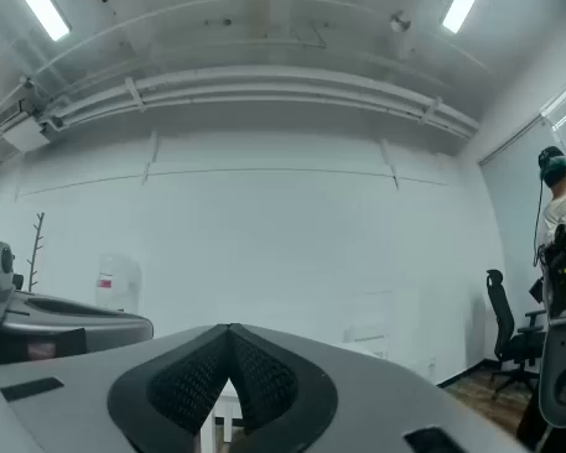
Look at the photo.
the spot at pixel (x=404, y=173) depth (from camera) - 1.89 m.
point-to-point distance the spot at pixel (x=325, y=359)–the spot at pixel (x=357, y=196) - 1.78 m.
the spot at pixel (x=335, y=110) vs the spot at pixel (x=357, y=196) depth delta - 0.34 m.
the spot at pixel (x=325, y=359) depth (from camera) - 0.07 m.
depth of the spot at pixel (x=182, y=162) - 1.54 m.
